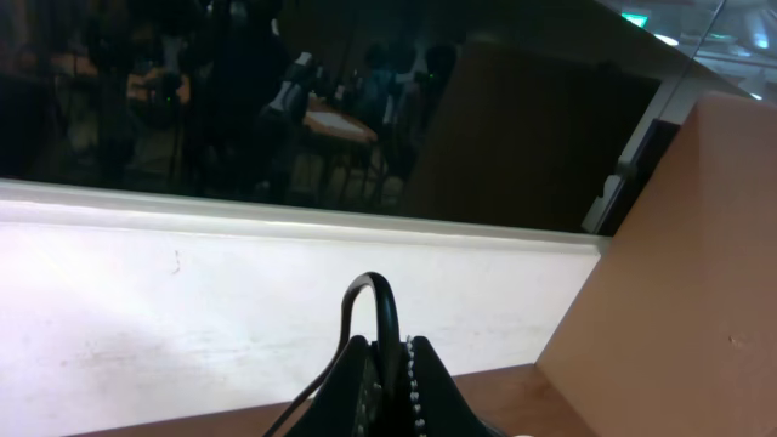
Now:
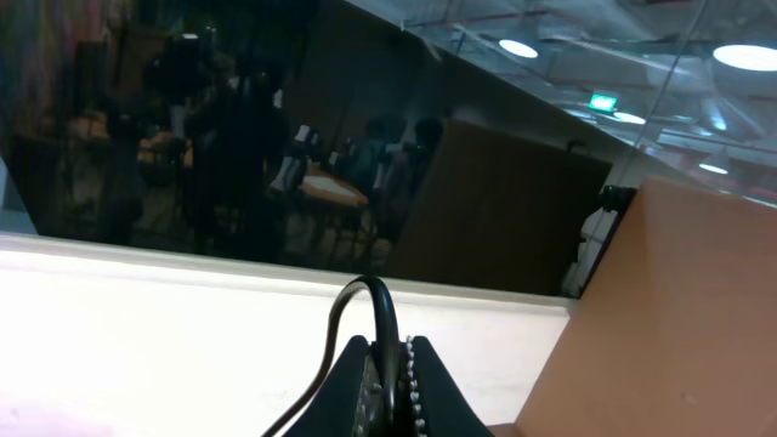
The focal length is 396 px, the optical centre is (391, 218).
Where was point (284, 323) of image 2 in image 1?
[287, 270]
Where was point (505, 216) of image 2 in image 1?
[536, 144]
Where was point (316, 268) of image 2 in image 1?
[320, 208]
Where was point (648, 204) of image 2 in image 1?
[704, 126]
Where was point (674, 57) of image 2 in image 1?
out of view
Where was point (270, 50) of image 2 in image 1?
out of view
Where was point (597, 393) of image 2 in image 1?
[629, 336]
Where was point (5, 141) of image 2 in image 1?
out of view
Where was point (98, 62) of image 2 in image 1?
out of view
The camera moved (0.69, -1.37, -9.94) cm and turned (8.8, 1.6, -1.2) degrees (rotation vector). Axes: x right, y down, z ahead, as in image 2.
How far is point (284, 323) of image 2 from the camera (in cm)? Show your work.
Same point in image 1: (287, 270)
Lens distortion: small
Without the rotation = (287, 270) rotated by (-8.8, -1.6, 1.2) degrees = (270, 332)
Disparity in x = 270 - 284 = -14 px
Pixels from centre = 270 - 391 = -121 px
Depth = (focal length * move right - pixels from centre * move ahead) / disparity = (396 * 0.69 - (-121) * (-9.94)) / (-14) = (273.24 - 1202.74) / (-14) = -929.5 / (-14) = 66.4 cm
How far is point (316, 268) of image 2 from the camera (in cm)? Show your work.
Same point in image 1: (320, 208)
Lens distortion: small
Without the rotation = (320, 208) rotated by (-8.8, -1.6, 1.2) degrees = (307, 268)
Disparity in x = 307 - 316 = -9 px, too small to triangulate
Depth ≈ 73.0 cm
